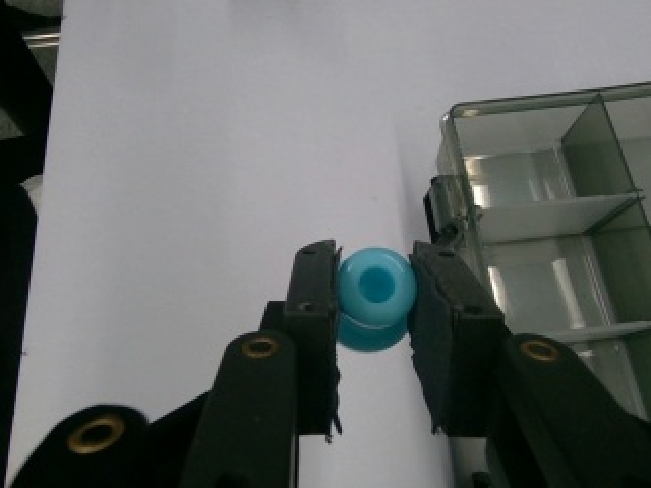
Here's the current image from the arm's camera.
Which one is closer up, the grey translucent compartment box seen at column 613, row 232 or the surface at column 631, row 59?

the grey translucent compartment box seen at column 613, row 232

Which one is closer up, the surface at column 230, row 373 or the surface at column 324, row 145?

the surface at column 230, row 373

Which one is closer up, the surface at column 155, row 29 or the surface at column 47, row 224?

the surface at column 47, row 224

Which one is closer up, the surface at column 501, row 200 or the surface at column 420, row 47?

the surface at column 501, row 200

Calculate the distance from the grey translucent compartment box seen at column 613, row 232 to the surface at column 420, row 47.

14.0 cm

